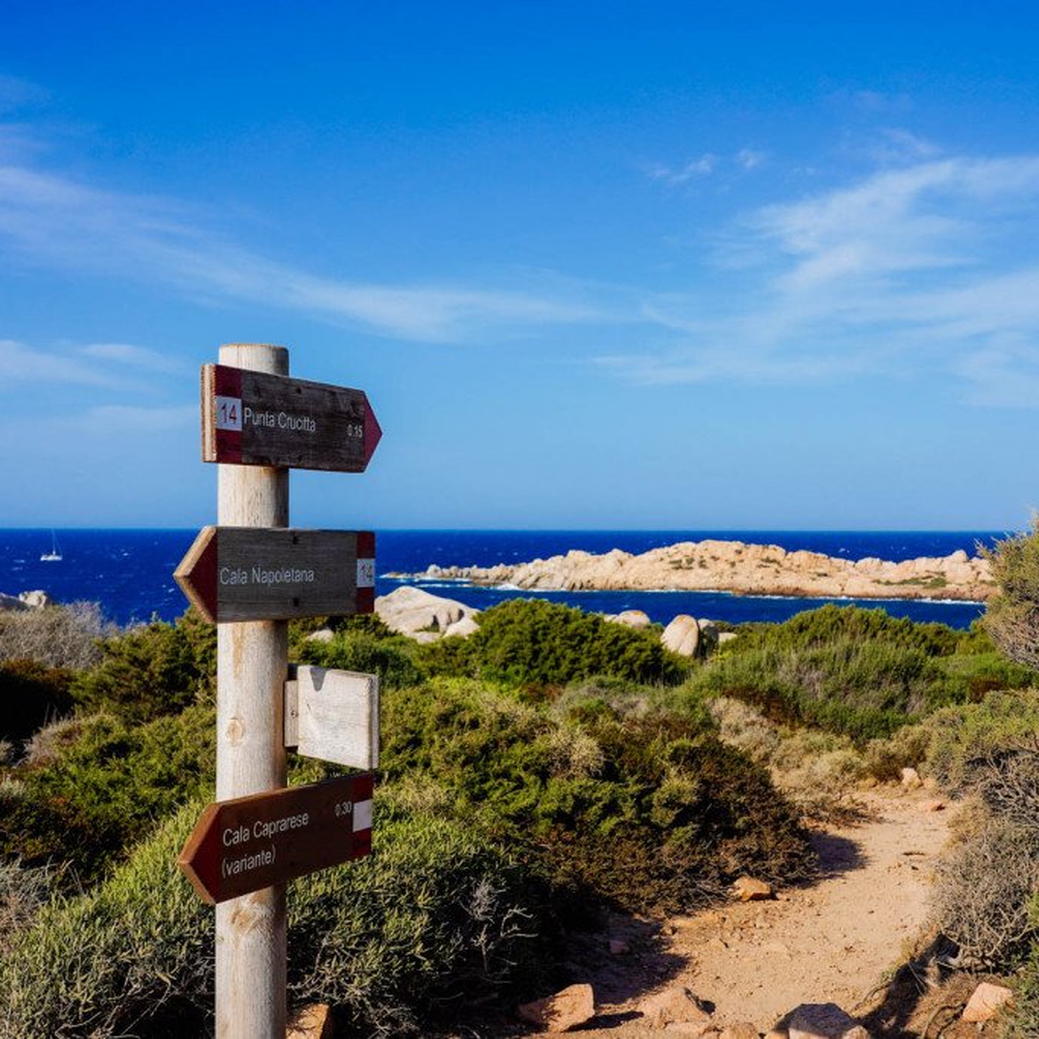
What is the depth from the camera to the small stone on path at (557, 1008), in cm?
512.9
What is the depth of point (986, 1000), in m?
4.984
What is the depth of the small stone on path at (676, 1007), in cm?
526.2
